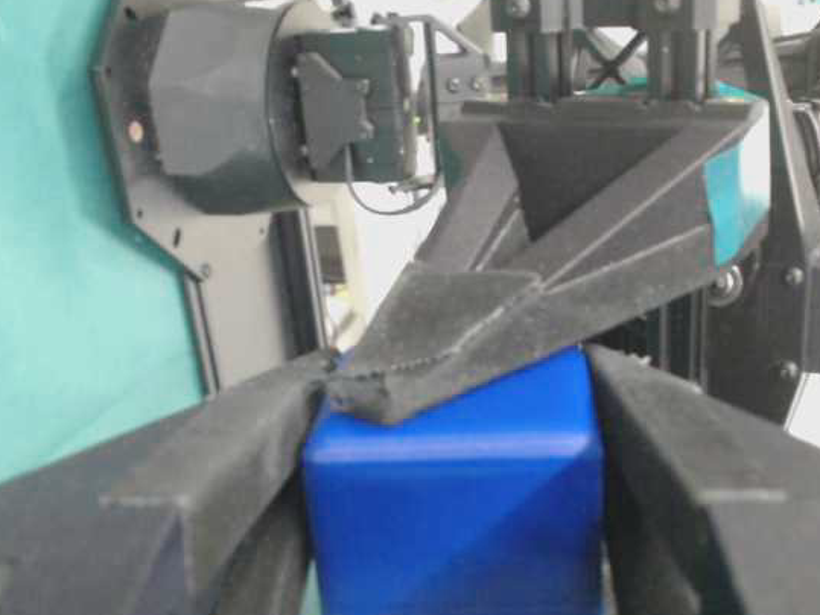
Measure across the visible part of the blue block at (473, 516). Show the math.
Real span ~ 3.7 cm
Endpoints: (310, 532), (603, 505)
Span in the image = sqrt((603 - 310)**2 + (532 - 505)**2) = 294 px
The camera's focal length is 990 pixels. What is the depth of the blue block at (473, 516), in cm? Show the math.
Distance from the camera = focal length * real span / span in the image = 990 * 3.7 / 294 = 12.5 cm
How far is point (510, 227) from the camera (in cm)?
17.6
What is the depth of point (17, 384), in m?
0.468
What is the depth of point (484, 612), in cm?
12.6
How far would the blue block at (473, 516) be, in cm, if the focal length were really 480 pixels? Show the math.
Distance from the camera = focal length * real span / span in the image = 480 * 3.7 / 294 = 6.0 cm
